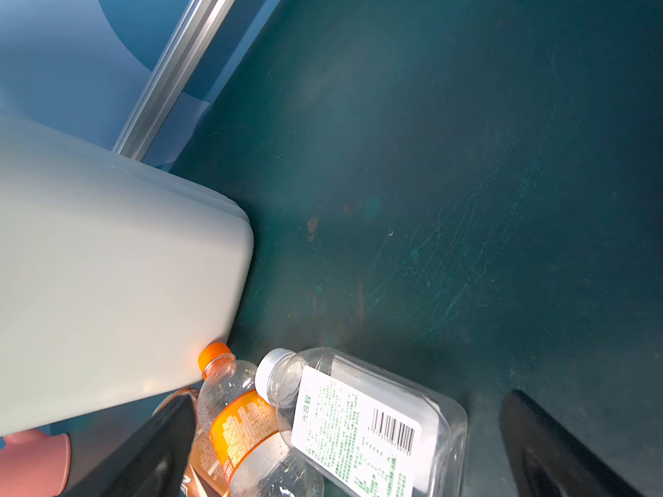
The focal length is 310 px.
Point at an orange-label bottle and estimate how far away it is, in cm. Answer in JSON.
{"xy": [245, 424], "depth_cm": 24.1}
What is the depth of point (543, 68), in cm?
20.3
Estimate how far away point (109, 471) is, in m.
0.066
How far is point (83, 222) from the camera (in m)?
0.210
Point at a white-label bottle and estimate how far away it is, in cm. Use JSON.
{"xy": [379, 432], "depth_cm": 18.5}
